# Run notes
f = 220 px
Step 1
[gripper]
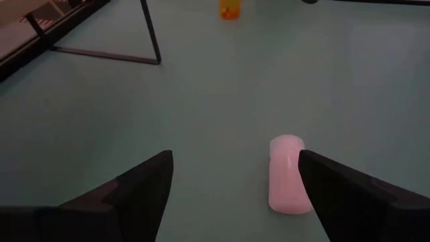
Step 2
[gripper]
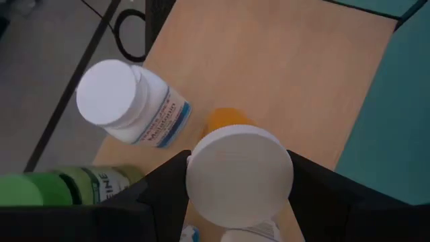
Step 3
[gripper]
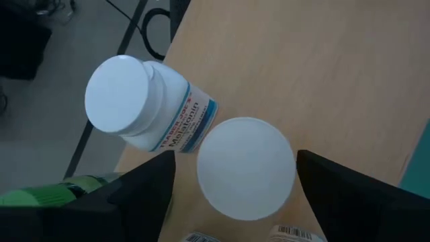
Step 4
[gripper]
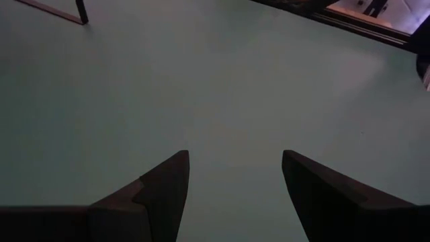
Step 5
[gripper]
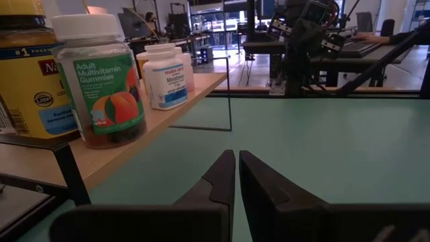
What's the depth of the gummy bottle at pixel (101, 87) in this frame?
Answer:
17.7 centimeters
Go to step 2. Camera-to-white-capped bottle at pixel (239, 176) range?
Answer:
8.9 centimeters
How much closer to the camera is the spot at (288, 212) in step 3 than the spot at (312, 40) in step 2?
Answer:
3.9 centimeters
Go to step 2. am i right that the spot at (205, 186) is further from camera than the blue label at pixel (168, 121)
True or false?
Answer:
false
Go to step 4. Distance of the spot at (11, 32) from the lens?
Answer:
26.3 centimeters
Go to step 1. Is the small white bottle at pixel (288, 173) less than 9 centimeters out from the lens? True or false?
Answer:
false
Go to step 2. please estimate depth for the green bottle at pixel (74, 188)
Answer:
11.8 centimeters
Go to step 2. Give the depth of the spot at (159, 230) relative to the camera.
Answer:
6.5 centimeters
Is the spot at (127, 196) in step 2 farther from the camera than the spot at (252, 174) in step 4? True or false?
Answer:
false
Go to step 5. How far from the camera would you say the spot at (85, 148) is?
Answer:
20.1 centimeters
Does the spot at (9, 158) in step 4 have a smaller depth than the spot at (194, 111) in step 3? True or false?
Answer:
false
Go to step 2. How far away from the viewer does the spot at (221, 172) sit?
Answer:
8.8 centimeters
